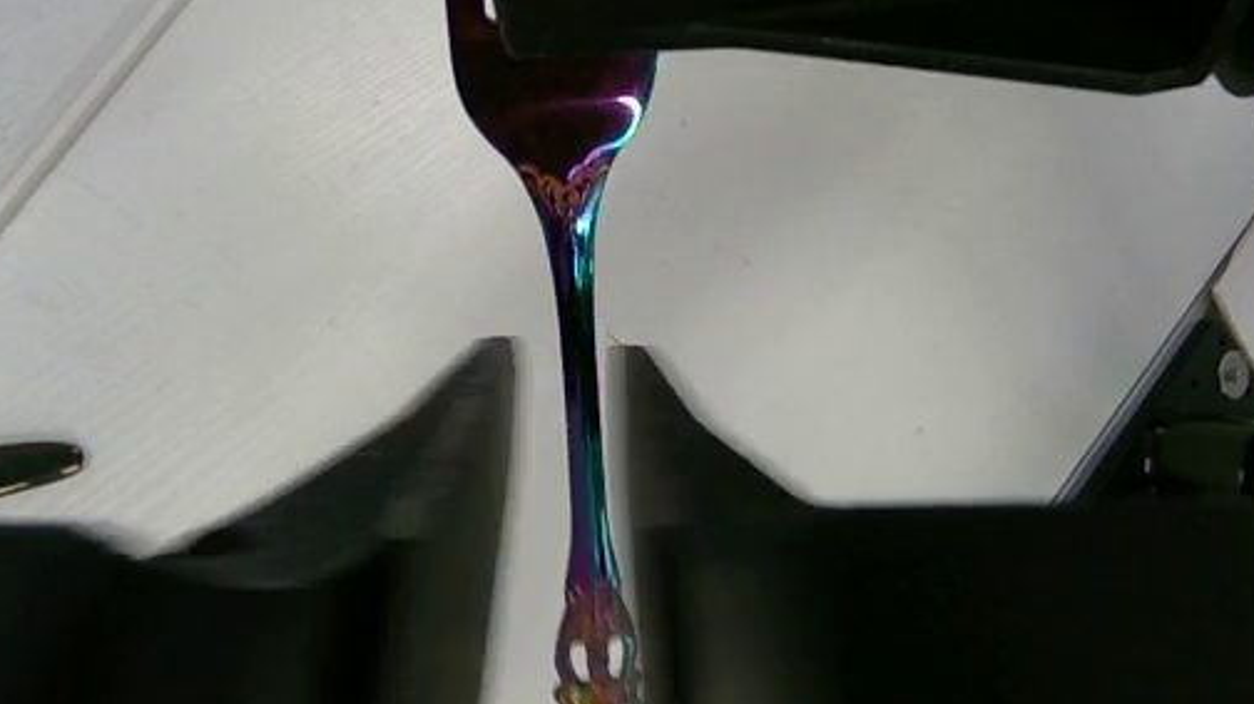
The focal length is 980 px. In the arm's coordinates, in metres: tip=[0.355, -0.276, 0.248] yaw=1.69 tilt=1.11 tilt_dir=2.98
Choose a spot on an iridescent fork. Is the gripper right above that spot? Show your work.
Iridescent fork: pixel (538, 103)
Going straight down, the gripper lands at: (568, 362)
Gap right in the picture ≈ -0.017 m
Gap up in the picture ≈ 0.031 m
Picture right, in the arm's axes = (cos(yaw), sin(yaw)) = (cos(1.69), sin(1.69)) = (-0.119, 0.993)
Picture up, in the arm's axes = (-sin(yaw), cos(yaw)) = (-0.993, -0.119)
Move = gap right × picture right + gap up × picture up = -0.017 × (-0.119, 0.993) + 0.031 × (-0.993, -0.119) = (-0.029, -0.021) m
Target = tip + move = (0.355, -0.276) + (-0.029, -0.021) = (0.326, -0.297) m
Length of the move = √((-0.029)² + (-0.021)²) = 0.036 m
Lined up (within 0.02 m)? 0.036 ≥ 0.02, so no
